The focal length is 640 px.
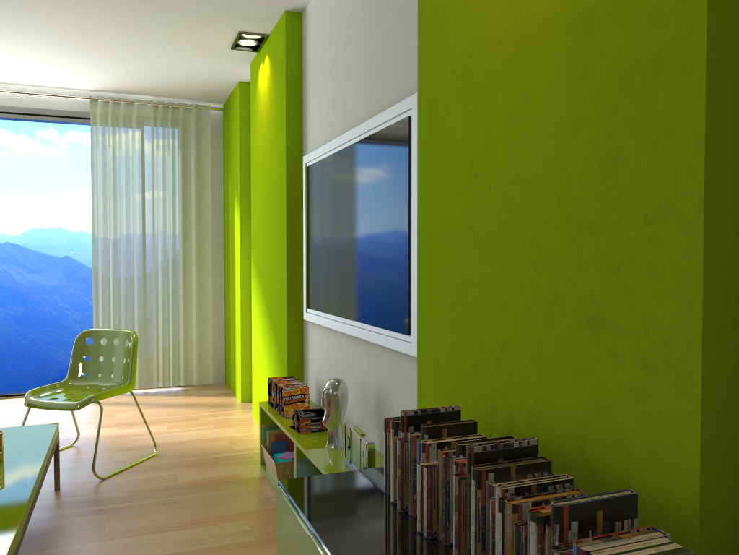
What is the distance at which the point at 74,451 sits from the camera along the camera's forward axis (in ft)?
13.0

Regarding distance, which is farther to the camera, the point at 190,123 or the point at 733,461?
the point at 190,123

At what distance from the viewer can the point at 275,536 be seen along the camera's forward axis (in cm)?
275

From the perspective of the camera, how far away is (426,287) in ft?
6.66

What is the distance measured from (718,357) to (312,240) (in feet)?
8.57

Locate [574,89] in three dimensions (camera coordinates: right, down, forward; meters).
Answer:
(0.43, -0.40, 1.36)

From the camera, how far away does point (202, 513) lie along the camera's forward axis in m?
3.00

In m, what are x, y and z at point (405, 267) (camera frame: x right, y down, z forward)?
(0.13, -0.04, 2.35)

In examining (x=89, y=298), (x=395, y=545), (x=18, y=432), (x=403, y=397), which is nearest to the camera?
(x=395, y=545)

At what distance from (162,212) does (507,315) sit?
4.74m

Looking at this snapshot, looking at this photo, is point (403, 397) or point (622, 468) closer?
point (622, 468)

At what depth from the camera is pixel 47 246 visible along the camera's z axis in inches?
438

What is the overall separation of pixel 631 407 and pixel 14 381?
38.9 feet

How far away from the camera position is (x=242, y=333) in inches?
208

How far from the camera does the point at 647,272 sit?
1.17m

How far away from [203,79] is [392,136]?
3260 mm

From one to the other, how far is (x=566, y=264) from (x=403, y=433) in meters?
0.56

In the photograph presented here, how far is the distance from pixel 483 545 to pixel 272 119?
3.33 m

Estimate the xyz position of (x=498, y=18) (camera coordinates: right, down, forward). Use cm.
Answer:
(33, -66, 163)

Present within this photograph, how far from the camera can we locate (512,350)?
158 cm

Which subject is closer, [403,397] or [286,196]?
[403,397]

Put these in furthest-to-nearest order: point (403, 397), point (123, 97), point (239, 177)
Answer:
point (123, 97) → point (239, 177) → point (403, 397)

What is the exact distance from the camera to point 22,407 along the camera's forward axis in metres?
5.15
